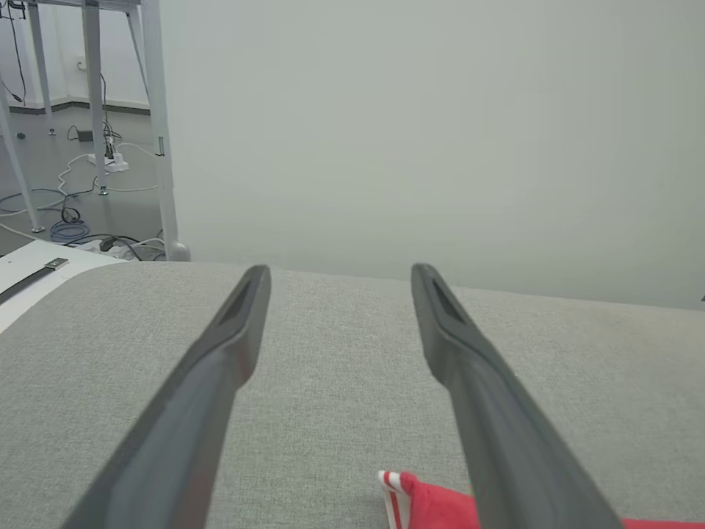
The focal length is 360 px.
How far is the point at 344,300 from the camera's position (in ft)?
1.426

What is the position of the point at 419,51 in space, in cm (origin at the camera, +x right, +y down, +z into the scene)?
(10.1, -32.3, 53.4)

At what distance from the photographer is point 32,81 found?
1.947 m

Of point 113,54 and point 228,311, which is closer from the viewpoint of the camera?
point 228,311

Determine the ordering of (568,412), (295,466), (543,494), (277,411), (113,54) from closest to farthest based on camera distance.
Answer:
(543,494) < (295,466) < (277,411) < (568,412) < (113,54)

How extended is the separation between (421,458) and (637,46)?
65.8 cm

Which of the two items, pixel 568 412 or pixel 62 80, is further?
pixel 62 80

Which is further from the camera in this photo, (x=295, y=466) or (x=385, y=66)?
(x=385, y=66)

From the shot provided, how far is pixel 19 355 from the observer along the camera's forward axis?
0.304 metres

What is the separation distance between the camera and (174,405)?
61 millimetres

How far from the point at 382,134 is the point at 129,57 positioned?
2.581 m

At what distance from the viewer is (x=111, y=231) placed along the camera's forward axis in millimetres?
1179

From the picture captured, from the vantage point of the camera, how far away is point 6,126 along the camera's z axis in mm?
943

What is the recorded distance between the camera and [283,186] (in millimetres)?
646

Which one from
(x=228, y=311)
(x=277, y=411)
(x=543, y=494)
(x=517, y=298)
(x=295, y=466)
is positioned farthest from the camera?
(x=517, y=298)

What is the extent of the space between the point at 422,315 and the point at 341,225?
23.75 inches

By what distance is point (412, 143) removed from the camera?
0.608 meters

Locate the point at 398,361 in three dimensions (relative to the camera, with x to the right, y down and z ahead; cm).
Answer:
(4.4, 9.4, 35.5)

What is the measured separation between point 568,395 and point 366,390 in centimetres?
19.5

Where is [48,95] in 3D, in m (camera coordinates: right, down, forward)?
(-1.822, -1.012, 1.922)

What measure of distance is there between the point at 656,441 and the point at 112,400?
1.521 feet

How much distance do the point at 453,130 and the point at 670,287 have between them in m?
0.599

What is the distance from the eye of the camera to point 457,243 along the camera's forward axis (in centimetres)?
71.3
